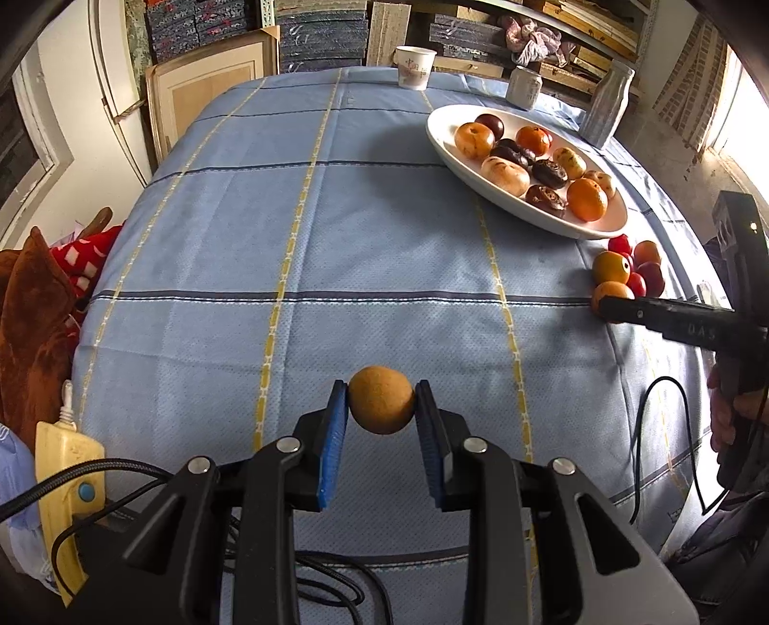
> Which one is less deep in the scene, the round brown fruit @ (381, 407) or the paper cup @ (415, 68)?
The round brown fruit
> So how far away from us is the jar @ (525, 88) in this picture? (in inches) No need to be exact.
Approx. 15 in
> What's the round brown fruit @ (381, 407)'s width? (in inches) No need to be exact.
Approx. 1 in
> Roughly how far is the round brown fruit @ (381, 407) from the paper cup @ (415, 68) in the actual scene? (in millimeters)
Approx. 546 mm
